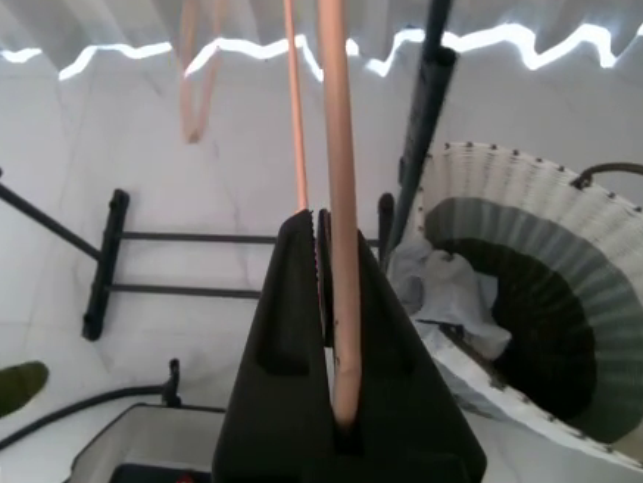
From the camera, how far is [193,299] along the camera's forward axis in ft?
3.74

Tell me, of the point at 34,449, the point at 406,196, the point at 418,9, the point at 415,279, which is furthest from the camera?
the point at 418,9

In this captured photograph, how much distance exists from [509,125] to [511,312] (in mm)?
482

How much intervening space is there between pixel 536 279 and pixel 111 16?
1275mm

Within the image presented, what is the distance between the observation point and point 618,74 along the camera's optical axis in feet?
4.24

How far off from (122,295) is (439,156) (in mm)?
829

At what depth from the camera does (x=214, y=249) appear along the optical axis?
3.893 ft

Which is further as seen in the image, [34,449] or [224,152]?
[224,152]

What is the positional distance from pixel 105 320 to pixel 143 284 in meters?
0.13

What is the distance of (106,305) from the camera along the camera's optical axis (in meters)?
1.15

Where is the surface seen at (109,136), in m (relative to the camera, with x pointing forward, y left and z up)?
(1.324, 0.618, 0.307)

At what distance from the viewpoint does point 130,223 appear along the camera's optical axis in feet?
4.03

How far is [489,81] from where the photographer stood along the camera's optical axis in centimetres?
129.9

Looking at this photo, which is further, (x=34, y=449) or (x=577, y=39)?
(x=577, y=39)

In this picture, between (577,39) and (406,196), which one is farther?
(577,39)

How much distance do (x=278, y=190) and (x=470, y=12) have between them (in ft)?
2.16

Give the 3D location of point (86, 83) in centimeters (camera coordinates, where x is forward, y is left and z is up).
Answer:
(138.9, 72.6, 48.9)

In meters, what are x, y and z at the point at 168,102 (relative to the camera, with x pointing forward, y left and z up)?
(1.348, 0.449, 0.408)

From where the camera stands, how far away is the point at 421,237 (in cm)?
73.0

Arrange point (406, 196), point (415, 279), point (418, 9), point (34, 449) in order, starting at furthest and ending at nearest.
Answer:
1. point (418, 9)
2. point (34, 449)
3. point (406, 196)
4. point (415, 279)

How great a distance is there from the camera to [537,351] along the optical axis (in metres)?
1.07

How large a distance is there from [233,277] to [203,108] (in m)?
0.50

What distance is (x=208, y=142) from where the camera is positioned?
1297mm
